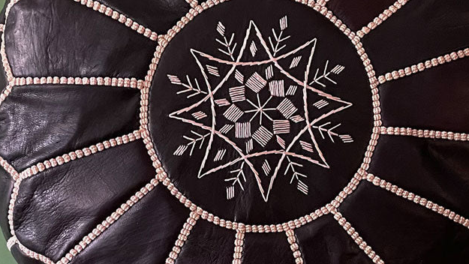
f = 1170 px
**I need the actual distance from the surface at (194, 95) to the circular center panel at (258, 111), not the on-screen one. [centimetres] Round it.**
6

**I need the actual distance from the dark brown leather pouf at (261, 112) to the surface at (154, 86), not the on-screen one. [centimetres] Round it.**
10

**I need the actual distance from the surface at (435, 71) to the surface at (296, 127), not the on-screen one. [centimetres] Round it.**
14

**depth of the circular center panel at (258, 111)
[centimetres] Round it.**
106

